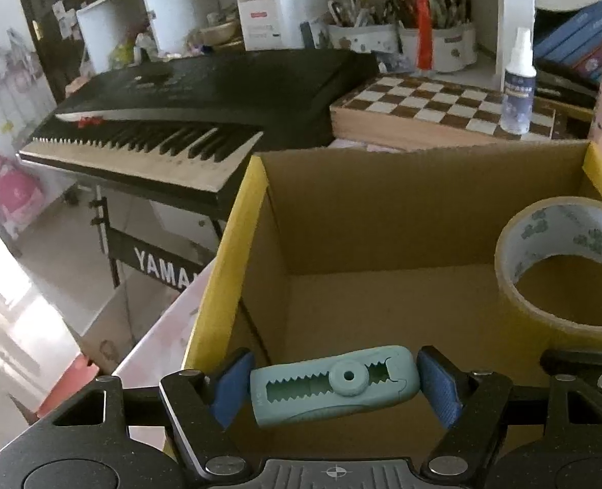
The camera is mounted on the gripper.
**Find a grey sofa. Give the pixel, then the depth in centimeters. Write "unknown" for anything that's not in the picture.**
unknown

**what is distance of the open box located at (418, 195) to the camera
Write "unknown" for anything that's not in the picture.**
Roughly 24.7 cm

